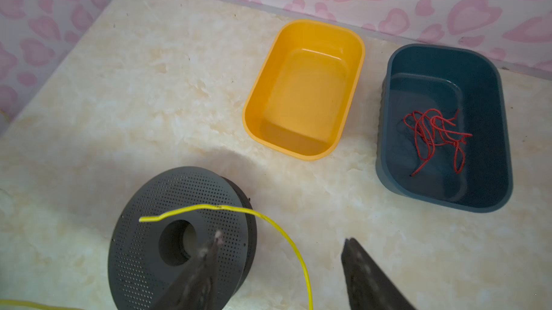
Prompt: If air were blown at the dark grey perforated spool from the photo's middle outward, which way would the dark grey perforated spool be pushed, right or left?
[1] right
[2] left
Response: [2]

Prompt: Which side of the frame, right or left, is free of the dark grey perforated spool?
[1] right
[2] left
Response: [1]

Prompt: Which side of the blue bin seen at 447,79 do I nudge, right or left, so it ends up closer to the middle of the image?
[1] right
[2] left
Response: [1]

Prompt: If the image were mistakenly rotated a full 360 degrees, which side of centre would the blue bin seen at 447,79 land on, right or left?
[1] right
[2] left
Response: [1]

